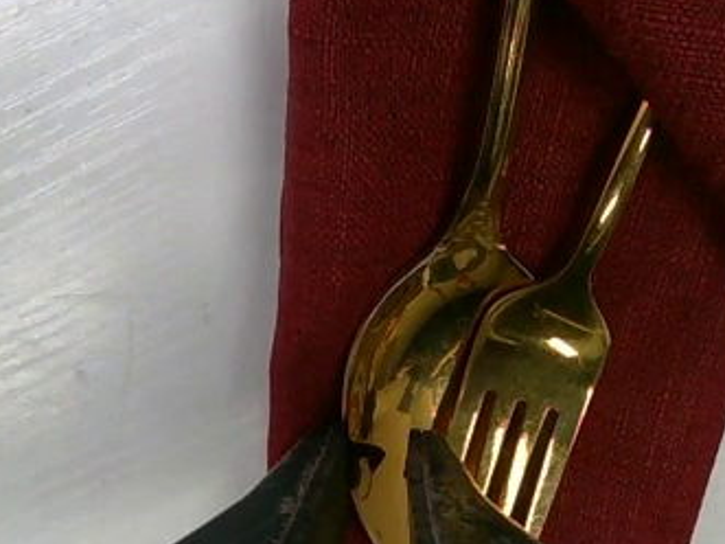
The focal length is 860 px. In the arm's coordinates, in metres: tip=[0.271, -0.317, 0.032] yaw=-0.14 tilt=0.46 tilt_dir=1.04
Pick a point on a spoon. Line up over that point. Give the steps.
Spoon: pixel (415, 349)
Spot straight below the gripper: (375, 443)
Error right in the picture ≈ 0.007 m
Error up in the picture ≈ 0.018 m
Picture right, in the arm's axes = (cos(yaw), sin(yaw)) = (cos(-0.14), sin(-0.14)) = (0.990, -0.140)
Picture up, in the arm's axes = (-sin(yaw), cos(yaw)) = (0.140, 0.990)
Move = error right · picture right + error up · picture up = 0.007 · (0.990, -0.140) + 0.018 · (0.140, 0.990) = (0.009, 0.017) m
Target = tip + move = (0.271, -0.317) + (0.009, 0.017) = (0.280, -0.300) m
Distance to move = √(0.009² + 0.017²) = 0.019 m
Lined up before moving (within 0.02 m)? 0.019 < 0.02, so yes
